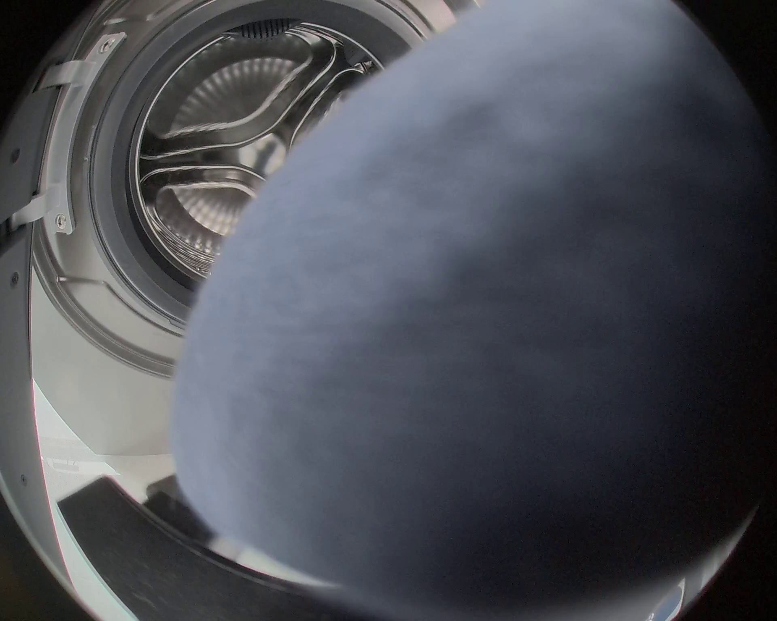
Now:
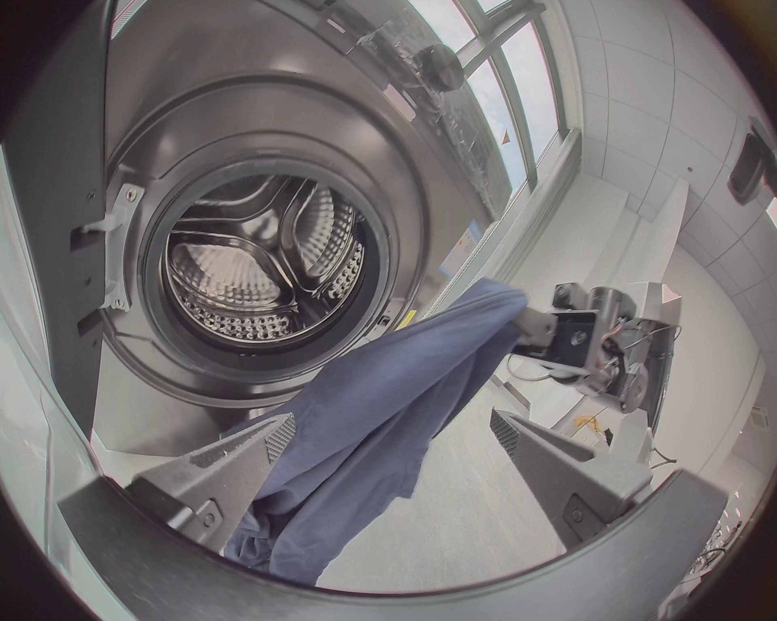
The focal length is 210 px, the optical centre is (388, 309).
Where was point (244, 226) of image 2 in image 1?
[244, 154]
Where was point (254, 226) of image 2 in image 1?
[256, 154]
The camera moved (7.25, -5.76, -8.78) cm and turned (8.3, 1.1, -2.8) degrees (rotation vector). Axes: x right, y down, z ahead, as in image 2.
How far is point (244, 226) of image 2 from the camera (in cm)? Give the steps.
Match in image 1: (244, 154)
Lens distortion: too large to triangulate
Depth: about 38.5 cm
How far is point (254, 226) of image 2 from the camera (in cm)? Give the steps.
Match in image 1: (256, 154)
Lens distortion: too large to triangulate
Depth: about 39.9 cm
